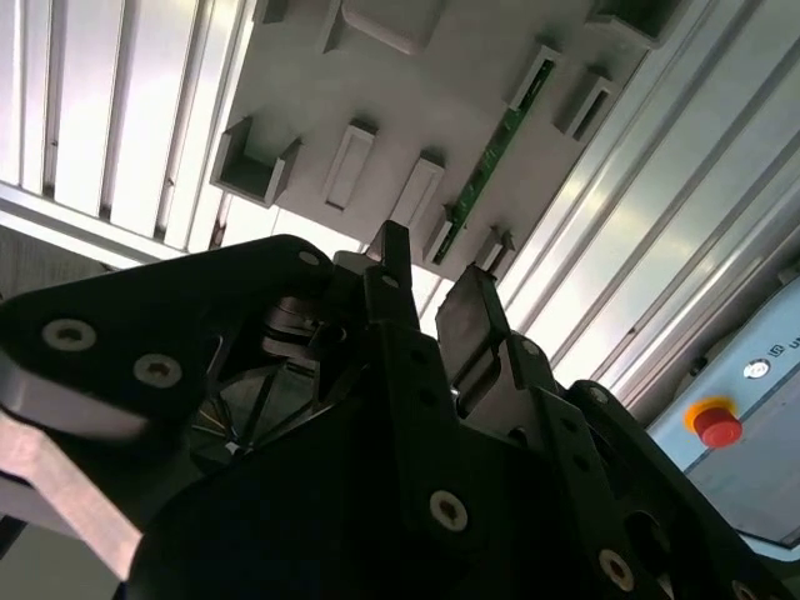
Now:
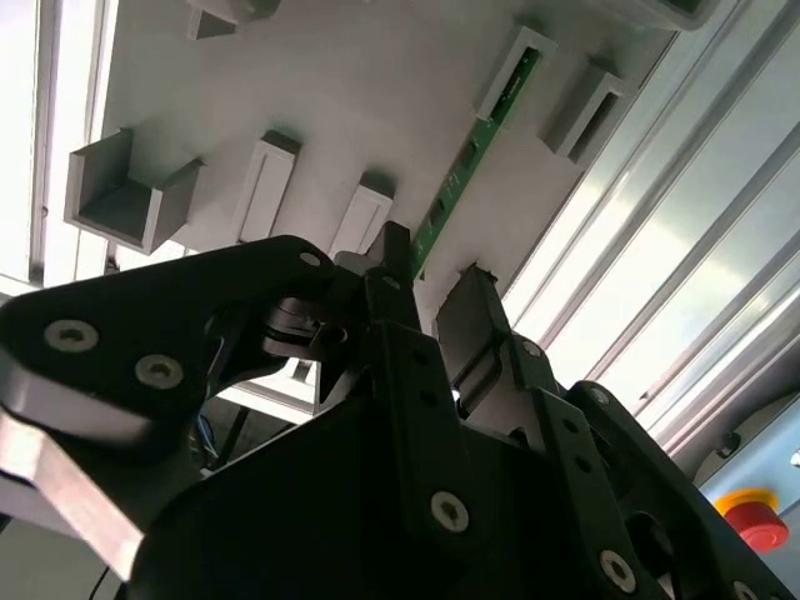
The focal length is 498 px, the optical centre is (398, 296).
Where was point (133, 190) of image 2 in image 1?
[250, 163]
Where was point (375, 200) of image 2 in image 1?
[432, 170]
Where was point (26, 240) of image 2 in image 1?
[156, 205]
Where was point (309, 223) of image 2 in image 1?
[378, 190]
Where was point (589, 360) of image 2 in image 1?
[588, 300]
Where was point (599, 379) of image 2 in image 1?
[596, 316]
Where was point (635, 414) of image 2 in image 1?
[625, 346]
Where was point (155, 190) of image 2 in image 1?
[279, 160]
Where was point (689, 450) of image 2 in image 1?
[669, 377]
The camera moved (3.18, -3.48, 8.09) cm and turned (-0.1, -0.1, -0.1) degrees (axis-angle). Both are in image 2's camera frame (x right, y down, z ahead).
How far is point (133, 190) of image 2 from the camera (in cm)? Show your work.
In image 1: (250, 163)
Lens distortion: small
Corrected for the turn = (250, 163) rotated by (0.1, 0.1, 0.1) degrees = (251, 162)
Parallax in x = 251 - 133 = 118 px
Pixels from centre = 251 - 398 = -147 px
Depth = (focal length * move right - pixels from centre * move ahead) / parallax = (498 * 3.18 - (-147) * 8.09) / 118 = (1583.64 - (-1189.23)) / 118 = 2772.87 / 118 = 23.5 cm
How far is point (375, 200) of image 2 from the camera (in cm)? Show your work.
In image 1: (432, 170)
Lens distortion: small
Corrected for the turn = (432, 170) rotated by (0.1, 0.1, 0.1) degrees = (433, 169)
Parallax in x = 433 - 375 = 58 px
Pixels from centre = 433 - 398 = 35 px
Depth = (focal length * move right - pixels from centre * move ahead) / parallax = (498 * 3.18 - 35 * 8.09) / 58 = (1583.64 - 283.15) / 58 = 1300.49 / 58 = 22.4 cm
